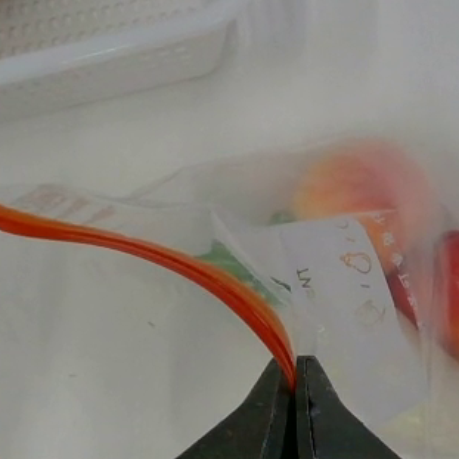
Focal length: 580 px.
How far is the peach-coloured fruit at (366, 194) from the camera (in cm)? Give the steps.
True span ~ 8.4 cm
Opposite edges: (315, 163), (428, 231)
Apparent span = sqrt((428 - 315)**2 + (231 - 163)**2) = 132 px
Depth = focal length * true span / apparent span = 580 * 8.4 / 132 = 36.9 cm
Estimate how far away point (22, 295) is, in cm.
36.5
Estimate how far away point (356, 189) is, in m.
0.365
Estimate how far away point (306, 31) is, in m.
0.391
